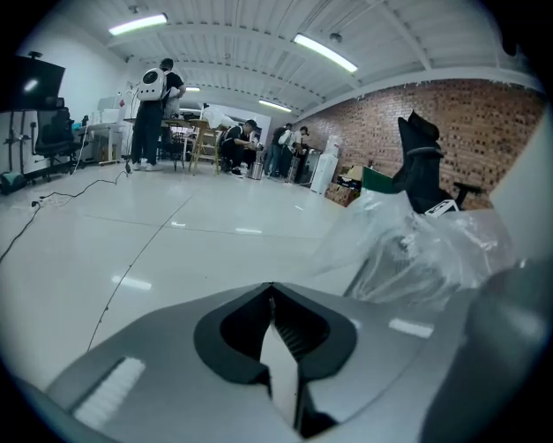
depth from camera for the surface at (x=276, y=110)
I need it in feet.
Answer:
about 14.7 ft
Please determine whether the surface at (x=304, y=189) is closer to the camera than the surface at (x=212, y=273). Reply YES or NO.
Answer:
NO
The surface at (x=337, y=124) or the surface at (x=277, y=196), which one's closer?
Answer:
the surface at (x=277, y=196)
Estimate the distance that separates the surface at (x=304, y=189) and the surface at (x=245, y=136). I need it in feet.
Answer:
about 5.3 ft
Need depth of the surface at (x=237, y=161) from the camera. I need it in feet.
Answer:
about 7.1 ft
